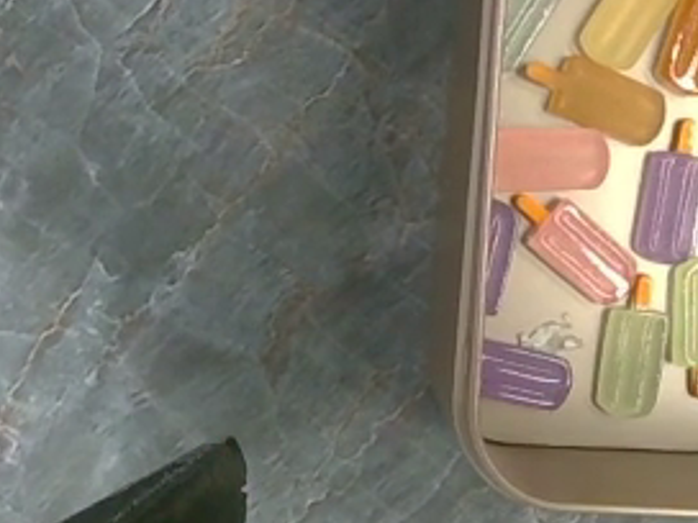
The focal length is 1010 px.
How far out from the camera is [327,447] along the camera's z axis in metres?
0.245

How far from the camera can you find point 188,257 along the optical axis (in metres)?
0.241

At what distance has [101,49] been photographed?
0.237 m

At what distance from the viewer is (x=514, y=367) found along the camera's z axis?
0.784 feet

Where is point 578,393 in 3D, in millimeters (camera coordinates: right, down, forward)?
(56, 32, 242)

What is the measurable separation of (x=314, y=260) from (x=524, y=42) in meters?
0.070

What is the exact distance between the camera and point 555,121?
0.777 feet

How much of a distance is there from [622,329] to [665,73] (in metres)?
0.063

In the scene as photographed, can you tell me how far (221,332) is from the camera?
24.2cm

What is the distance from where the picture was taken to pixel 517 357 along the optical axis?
0.784 ft

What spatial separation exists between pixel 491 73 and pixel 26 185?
111 millimetres

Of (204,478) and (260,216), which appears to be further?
(260,216)

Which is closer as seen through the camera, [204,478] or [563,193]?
[204,478]

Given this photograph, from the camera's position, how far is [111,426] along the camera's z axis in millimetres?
244

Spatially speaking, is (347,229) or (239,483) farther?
(347,229)

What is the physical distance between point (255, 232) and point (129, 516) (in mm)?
129

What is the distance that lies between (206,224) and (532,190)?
7.5 centimetres

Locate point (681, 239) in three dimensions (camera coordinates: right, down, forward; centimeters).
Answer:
(8.1, -0.6, 23.9)

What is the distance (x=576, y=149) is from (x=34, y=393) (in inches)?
5.35

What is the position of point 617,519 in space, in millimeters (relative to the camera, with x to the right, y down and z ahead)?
(68, 66, 249)

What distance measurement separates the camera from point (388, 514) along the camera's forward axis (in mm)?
247
